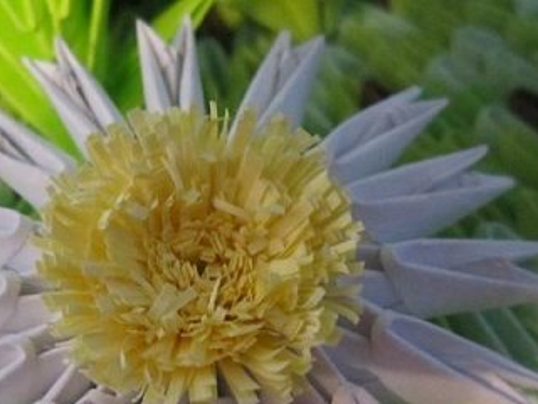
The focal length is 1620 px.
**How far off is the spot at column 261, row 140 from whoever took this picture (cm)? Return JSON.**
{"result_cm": 16.7}

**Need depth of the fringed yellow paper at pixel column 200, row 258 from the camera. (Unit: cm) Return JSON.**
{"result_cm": 16.5}

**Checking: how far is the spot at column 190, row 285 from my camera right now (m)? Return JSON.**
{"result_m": 0.162}

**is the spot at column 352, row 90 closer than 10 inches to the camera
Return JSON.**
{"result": true}

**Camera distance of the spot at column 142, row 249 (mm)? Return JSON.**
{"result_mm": 164}

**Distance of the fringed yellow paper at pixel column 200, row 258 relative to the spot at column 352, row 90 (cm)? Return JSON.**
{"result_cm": 5.8}

